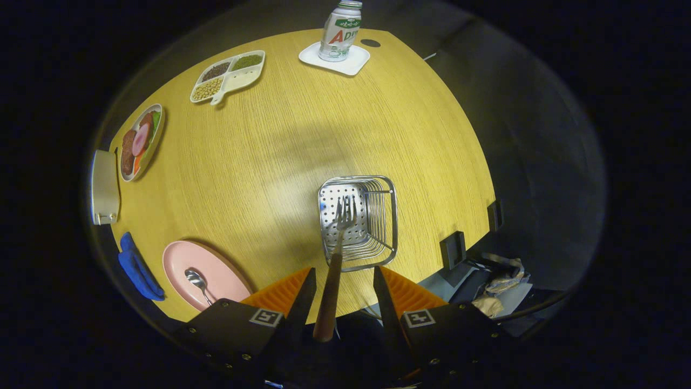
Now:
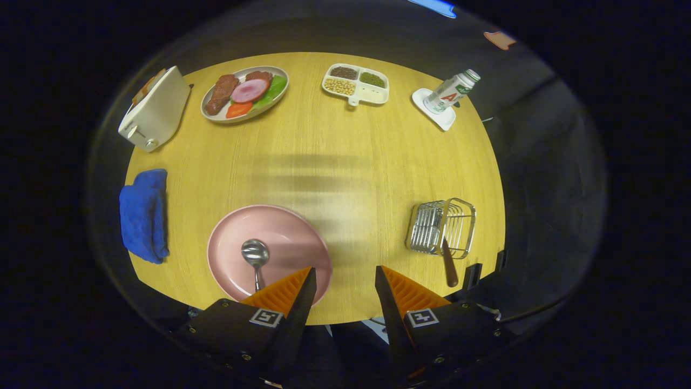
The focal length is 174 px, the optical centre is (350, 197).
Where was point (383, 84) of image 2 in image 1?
[259, 59]
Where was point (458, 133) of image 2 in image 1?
[378, 71]
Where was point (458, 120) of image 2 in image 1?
[375, 57]
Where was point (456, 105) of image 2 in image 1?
[372, 44]
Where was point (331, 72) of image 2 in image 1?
[203, 78]
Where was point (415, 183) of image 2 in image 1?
[315, 158]
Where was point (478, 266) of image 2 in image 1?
[458, 235]
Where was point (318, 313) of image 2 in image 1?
hidden
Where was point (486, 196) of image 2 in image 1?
[445, 138]
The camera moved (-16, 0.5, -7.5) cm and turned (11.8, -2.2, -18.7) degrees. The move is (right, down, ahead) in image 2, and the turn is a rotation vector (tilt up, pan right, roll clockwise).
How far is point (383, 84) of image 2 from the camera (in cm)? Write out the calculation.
Match in image 1: (259, 59)
Lens distortion: too large to triangulate
Estimated depth ≈ 35.4 cm
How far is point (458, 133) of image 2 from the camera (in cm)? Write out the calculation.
Match in image 1: (378, 71)
Lens distortion: too large to triangulate
Estimated depth ≈ 41.0 cm
